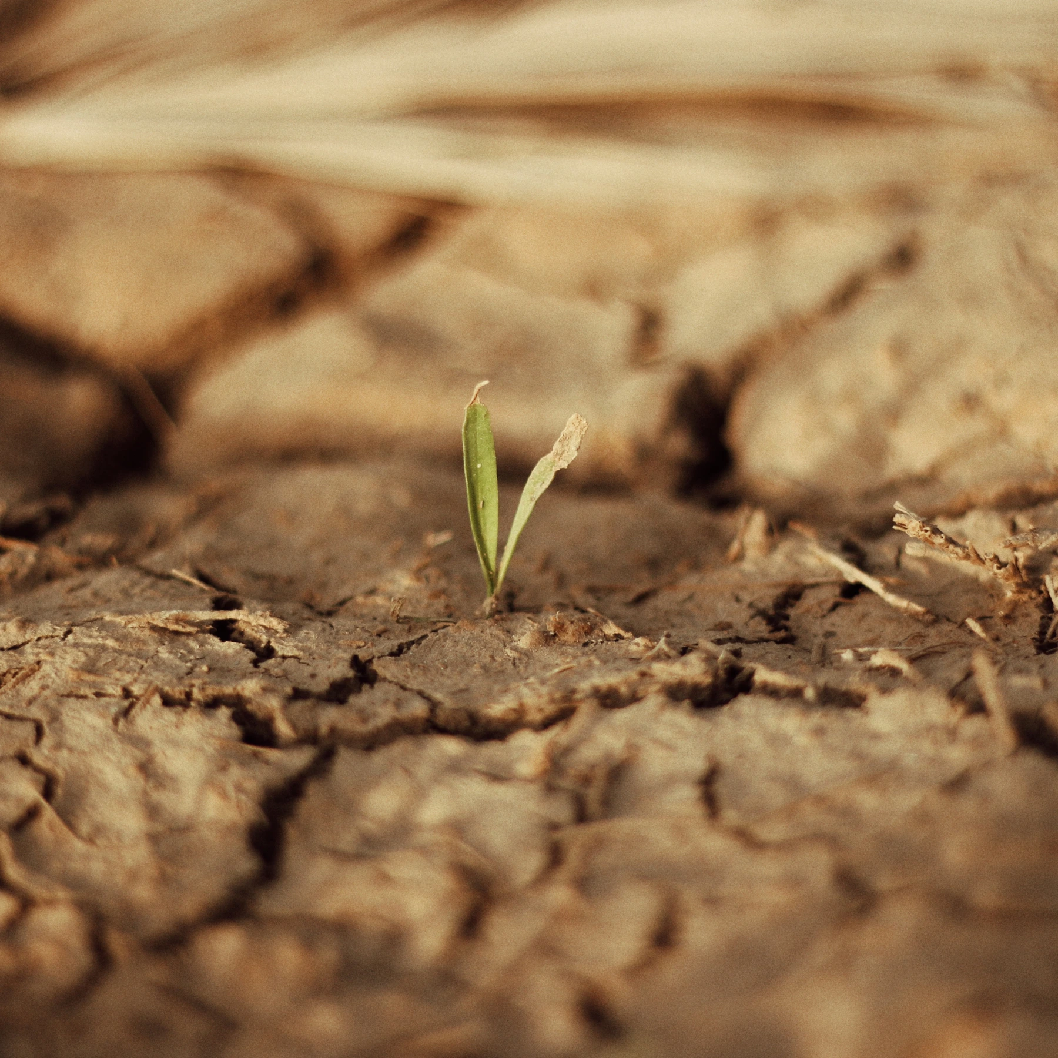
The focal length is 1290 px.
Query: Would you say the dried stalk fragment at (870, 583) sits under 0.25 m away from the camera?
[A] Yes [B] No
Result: A
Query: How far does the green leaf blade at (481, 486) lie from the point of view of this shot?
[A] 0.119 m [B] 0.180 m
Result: B
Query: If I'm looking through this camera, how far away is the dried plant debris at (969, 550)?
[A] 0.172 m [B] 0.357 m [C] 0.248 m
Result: A
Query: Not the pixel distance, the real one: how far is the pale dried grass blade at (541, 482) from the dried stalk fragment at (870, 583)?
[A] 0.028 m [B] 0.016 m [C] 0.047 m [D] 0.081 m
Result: C
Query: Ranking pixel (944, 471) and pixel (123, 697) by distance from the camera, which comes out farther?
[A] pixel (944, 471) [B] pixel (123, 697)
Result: A
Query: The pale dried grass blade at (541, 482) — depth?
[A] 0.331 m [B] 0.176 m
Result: B
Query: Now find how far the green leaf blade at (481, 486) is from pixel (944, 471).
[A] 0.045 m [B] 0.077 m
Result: B
